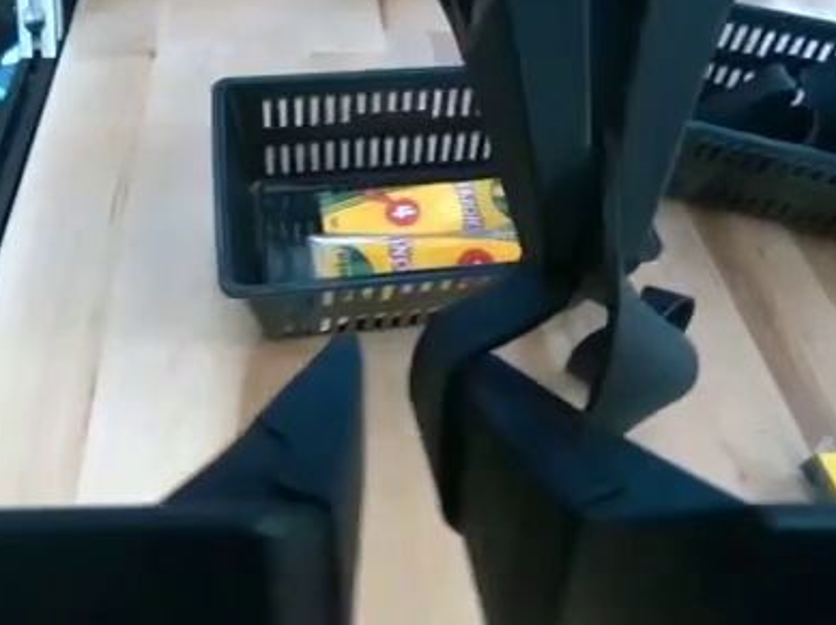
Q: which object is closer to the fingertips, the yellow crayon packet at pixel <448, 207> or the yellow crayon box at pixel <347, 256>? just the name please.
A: The yellow crayon box.
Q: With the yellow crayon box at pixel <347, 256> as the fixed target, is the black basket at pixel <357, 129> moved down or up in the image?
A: Down.
